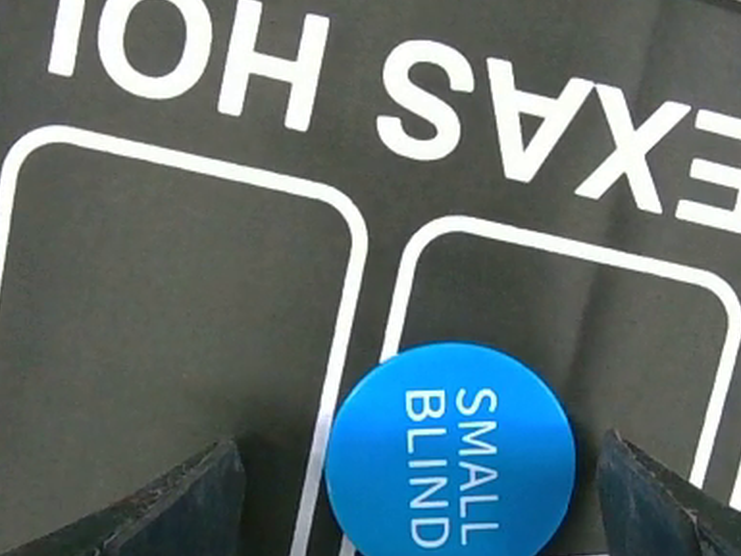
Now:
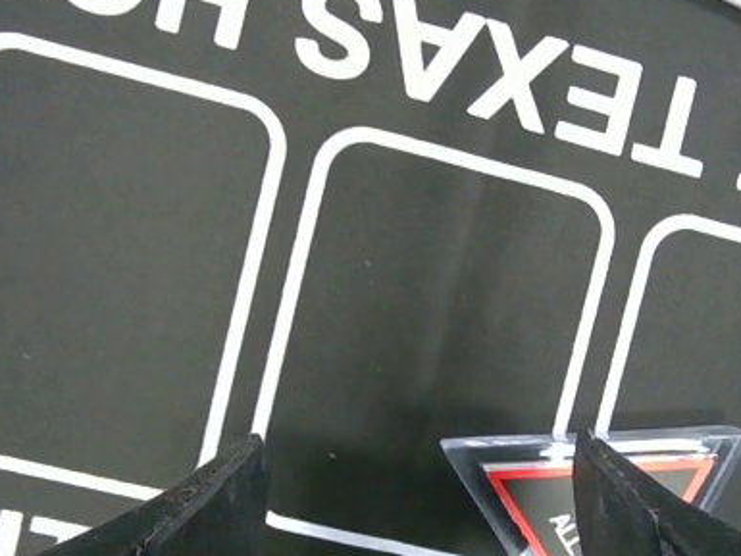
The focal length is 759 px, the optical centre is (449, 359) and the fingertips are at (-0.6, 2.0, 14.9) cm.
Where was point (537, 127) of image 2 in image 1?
[655, 207]
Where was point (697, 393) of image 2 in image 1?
out of view
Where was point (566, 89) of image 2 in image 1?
[689, 161]
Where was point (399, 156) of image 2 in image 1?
[496, 247]
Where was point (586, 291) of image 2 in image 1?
[710, 389]
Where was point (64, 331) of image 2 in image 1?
[130, 454]
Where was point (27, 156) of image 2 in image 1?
[81, 264]
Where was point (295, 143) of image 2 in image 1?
[379, 236]
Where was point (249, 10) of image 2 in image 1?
[321, 86]
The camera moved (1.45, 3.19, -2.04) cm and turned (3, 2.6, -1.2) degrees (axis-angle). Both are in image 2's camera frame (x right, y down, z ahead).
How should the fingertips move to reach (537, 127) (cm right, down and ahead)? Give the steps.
Match in image 1: (655, 207)
Lens distortion: small
Without the rotation = (655, 207) rotated by (-3, -2.6, 1.2) degrees = (619, 253)
Shift in y = 253 - 127 = 126 px
Pixels from centre = 253 - 359 = -106 px
Depth = (focal length * move down - pixels from centre * move ahead) / shift = (759 * 3.19 - (-106) * (-2.04)) / 126 = (2421.21 - 216.24) / 126 = 2204.97 / 126 = 17.5 cm
Right of the camera = (x - centre x) * depth / focal length = (537 - 449) * 17.5 / 759 = 2.0 cm
Down from the camera = (y - centre y) * depth / focal length = (127 - 359) * 17.5 / 759 = -5.3 cm
From the fingertips = (right, down, depth) - fingertips = (2.0, -5.3, 17.5) - (-0.6, 2.0, 14.9) = (2.6, -7.3, 2.6) cm
Between the fingers? no
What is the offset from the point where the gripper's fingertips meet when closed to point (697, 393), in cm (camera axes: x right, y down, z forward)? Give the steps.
Match in image 1: out of view, so can't triangulate
Depth ≈ 18.3 cm
Right of the camera = (x - centre x) * depth / focal length = (697 - 449) * 18.3 / 759 = 6.0 cm
Down from the camera = (y - centre y) * depth / focal length = (393 - 359) * 18.3 / 759 = 0.8 cm
From the fingertips = (right, down, depth) - fingertips = (6.0, 0.8, 18.3) - (-0.6, 2.0, 14.9) = (6.6, -1.2, 3.4) cm
Between the fingers? no
